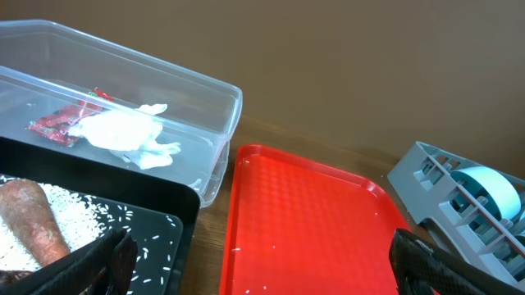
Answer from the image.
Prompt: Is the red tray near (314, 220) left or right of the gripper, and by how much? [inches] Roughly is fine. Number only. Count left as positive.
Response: -3

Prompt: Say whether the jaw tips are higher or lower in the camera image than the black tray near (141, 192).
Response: lower

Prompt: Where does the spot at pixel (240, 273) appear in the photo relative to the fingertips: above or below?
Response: below

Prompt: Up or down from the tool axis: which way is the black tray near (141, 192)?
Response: down

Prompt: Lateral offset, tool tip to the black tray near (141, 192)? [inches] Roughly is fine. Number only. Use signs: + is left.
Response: +5

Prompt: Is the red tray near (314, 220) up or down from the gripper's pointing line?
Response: down

